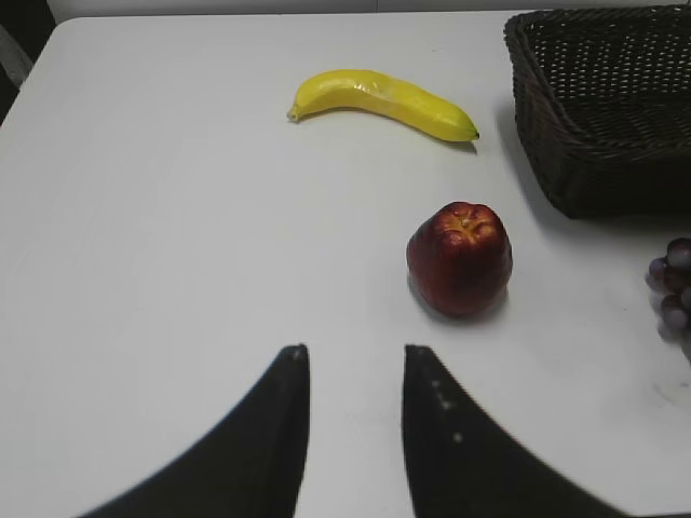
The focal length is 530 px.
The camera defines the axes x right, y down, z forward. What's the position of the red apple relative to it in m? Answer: 0.071, 0.010, 0.333
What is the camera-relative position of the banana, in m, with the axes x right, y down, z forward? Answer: 0.036, -0.134, 0.507
